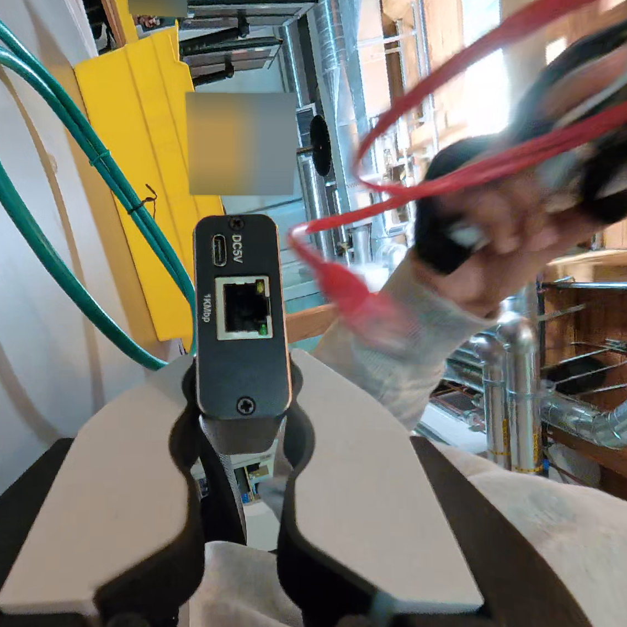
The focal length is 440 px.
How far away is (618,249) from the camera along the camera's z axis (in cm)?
333.6

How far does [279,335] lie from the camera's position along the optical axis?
0.344 ft

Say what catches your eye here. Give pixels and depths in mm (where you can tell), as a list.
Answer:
- green ethernet cord (9, 200)
- switch (244, 319): 105 mm

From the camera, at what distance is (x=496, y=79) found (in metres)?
2.843

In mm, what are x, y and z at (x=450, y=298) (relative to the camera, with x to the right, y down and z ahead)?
(89, -5, 329)

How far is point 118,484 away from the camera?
0.073 m

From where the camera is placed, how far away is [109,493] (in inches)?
2.78

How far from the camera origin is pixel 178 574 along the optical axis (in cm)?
6.2

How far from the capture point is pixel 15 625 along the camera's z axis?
0.048 m

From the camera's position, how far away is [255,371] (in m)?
0.100
